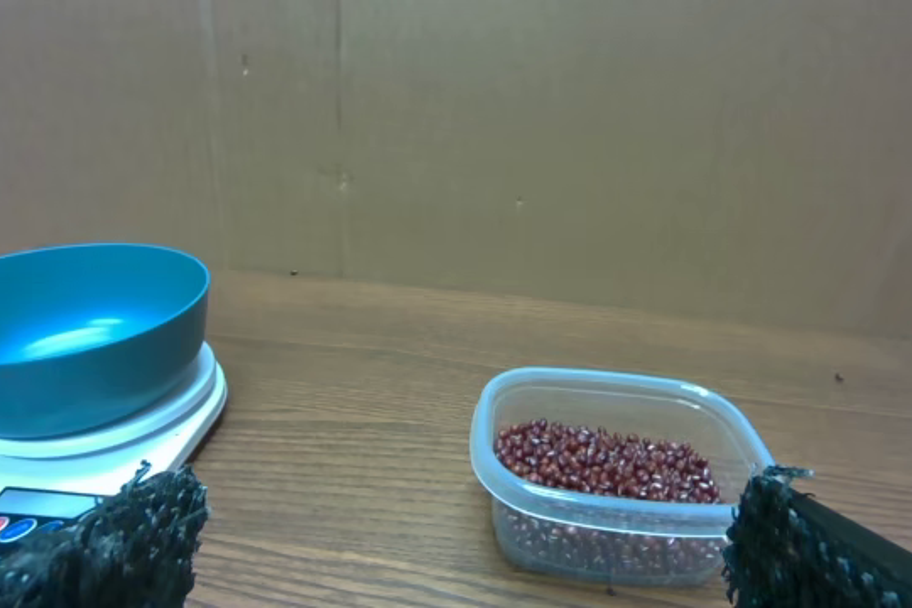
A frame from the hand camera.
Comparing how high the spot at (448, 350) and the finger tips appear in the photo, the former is higher.
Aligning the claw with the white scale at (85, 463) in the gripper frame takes 225 millimeters left and 144 millimeters down.
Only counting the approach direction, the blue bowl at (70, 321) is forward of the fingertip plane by 281 millimeters.
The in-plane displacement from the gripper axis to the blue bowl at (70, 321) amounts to 297 millimeters left and 107 millimeters down.
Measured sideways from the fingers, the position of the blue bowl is 297 millimeters left.
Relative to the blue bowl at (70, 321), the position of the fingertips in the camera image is lower.
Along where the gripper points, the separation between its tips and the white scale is 172 millimeters.
